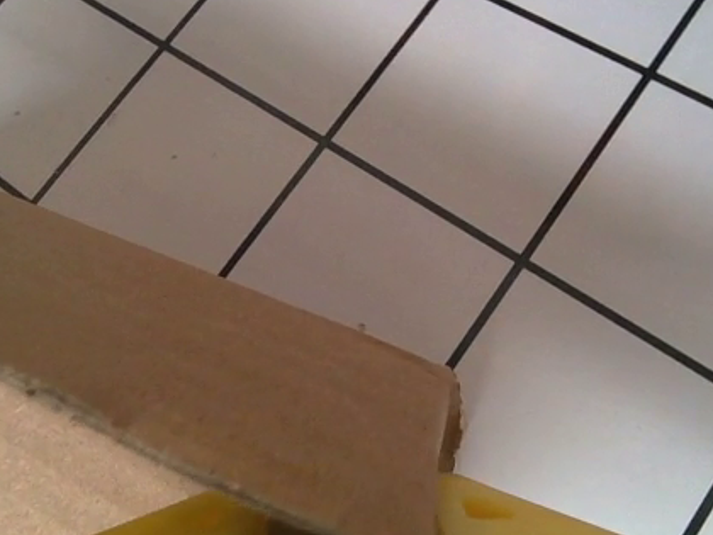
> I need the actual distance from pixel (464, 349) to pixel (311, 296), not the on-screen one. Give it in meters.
About 0.07 meters.
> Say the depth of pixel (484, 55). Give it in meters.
About 0.30 meters.
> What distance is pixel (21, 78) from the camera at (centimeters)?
About 33 centimeters.
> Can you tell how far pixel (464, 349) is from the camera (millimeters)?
About 264 millimeters.
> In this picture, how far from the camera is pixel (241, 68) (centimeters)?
About 31 centimeters.
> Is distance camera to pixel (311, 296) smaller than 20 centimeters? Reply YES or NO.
NO.
